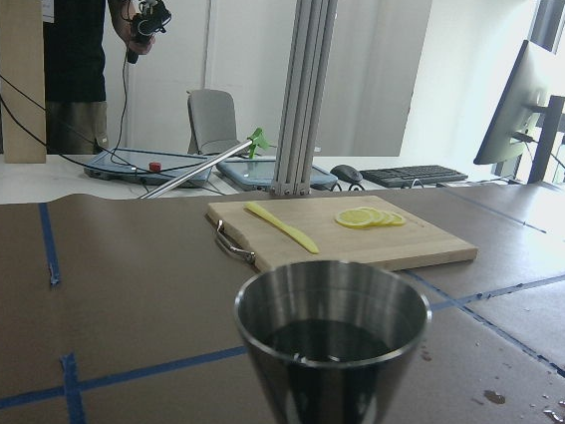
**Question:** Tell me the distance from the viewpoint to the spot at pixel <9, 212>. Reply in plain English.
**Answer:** Close to 61.6 centimeters.

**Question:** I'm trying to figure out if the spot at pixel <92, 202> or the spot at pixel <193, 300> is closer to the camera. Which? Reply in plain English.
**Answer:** It looks like the spot at pixel <193, 300> is nearer.

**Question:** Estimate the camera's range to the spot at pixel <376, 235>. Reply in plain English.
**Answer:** Looks like 65.6 centimeters.

